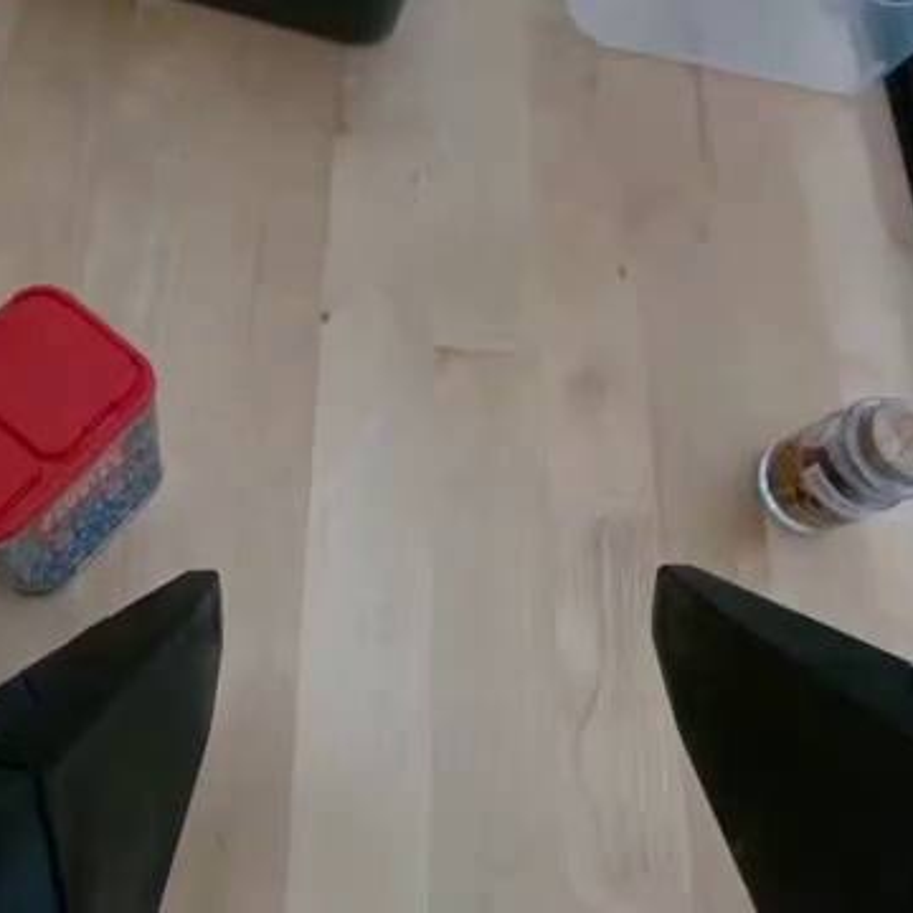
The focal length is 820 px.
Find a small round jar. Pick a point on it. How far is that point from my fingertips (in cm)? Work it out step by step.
Where the fingertips would meet: at (435, 600), depth ≈ 10.9 cm
Small round jar: at (848, 467), depth ≈ 29.7 cm
Forward = object depth - fingertip depth = 29.7 - 10.9 = 18.8 cm
Right of the fingertips ≈ 16.9 cm
Down from the fingertips ≈ -1.6 cm
Distance = sqrt(forward^2 + right^2 + down^2) = sqrt(18.8^2 + 16.9^2 + (-1.6)^2) = 25.3 cm
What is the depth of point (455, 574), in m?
0.30
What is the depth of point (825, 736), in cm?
7.1
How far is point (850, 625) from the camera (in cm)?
32.6
